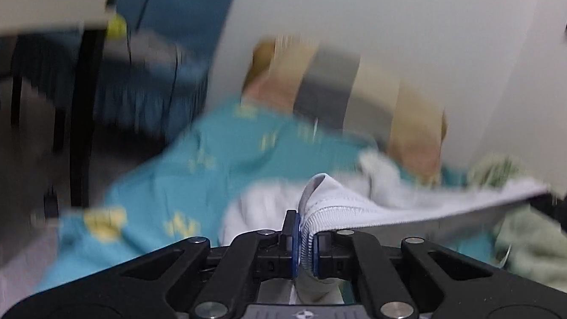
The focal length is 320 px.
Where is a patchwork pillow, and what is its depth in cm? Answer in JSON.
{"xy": [334, 88], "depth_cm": 106.1}
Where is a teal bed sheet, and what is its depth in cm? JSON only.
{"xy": [175, 197], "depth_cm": 43.1}
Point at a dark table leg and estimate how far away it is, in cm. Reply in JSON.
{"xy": [90, 55], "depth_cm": 60.3}
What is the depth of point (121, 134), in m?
1.15
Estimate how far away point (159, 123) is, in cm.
97.3
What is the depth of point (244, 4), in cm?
124.1
